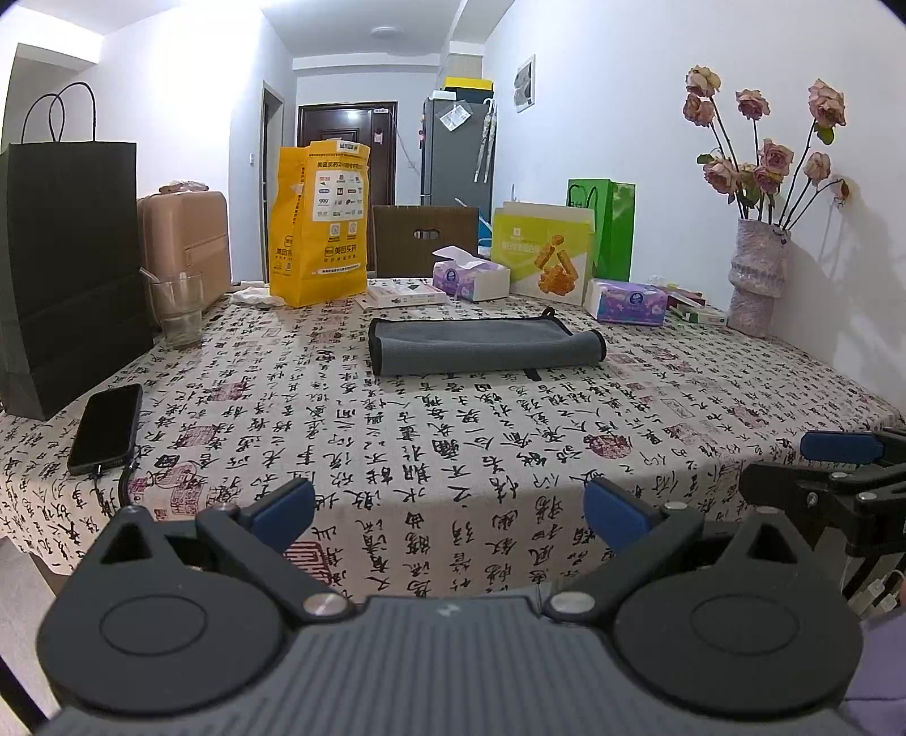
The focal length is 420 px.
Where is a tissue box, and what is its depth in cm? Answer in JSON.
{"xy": [471, 276], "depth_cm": 77.7}
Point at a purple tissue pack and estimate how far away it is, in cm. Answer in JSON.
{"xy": [627, 302], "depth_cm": 69.3}
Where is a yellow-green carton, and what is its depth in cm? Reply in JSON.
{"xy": [545, 252], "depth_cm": 81.2}
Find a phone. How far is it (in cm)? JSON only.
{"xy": [106, 428], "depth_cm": 31.2}
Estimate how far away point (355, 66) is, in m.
3.813
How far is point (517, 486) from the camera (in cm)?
30.1
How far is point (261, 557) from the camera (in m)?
0.071
